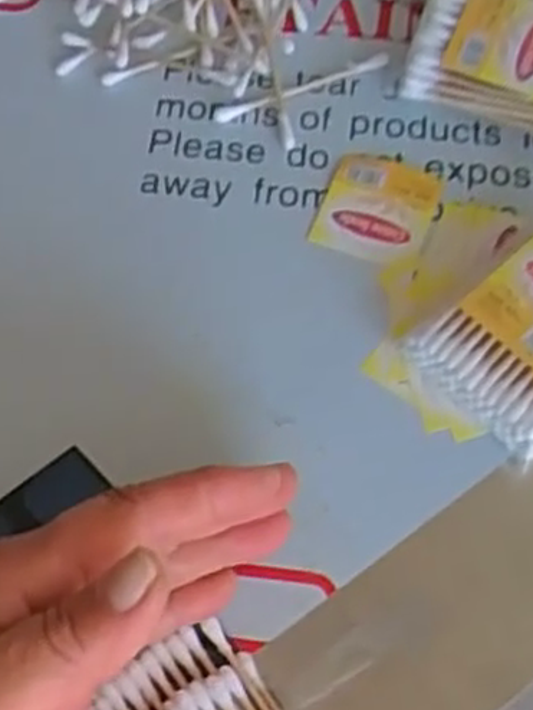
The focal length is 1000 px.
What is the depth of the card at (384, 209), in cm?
36.8
